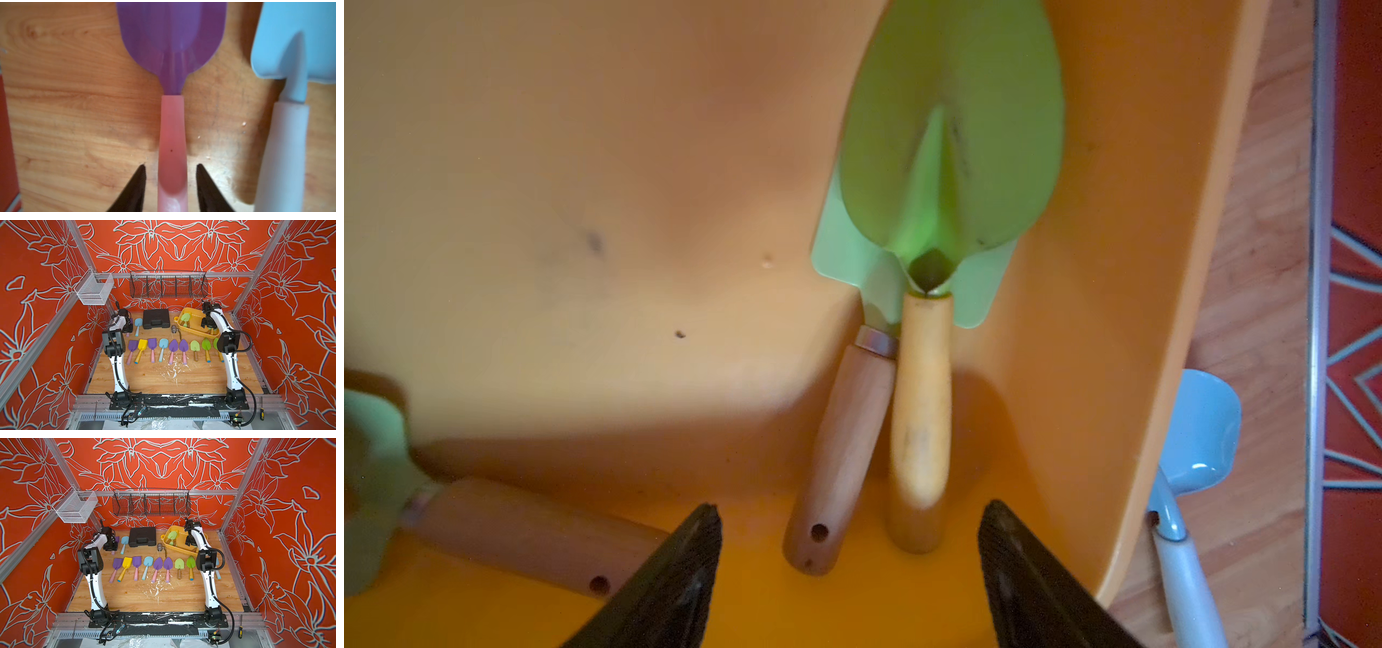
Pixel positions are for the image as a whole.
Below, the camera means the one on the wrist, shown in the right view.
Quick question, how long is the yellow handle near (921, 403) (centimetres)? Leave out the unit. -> 10.4
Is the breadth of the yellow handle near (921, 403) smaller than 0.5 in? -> no
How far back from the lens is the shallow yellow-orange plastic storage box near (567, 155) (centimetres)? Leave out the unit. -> 12.0
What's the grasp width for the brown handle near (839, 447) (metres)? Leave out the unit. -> 0.022
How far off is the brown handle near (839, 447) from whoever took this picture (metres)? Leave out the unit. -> 0.139
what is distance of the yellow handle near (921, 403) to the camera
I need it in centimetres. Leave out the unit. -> 13.5
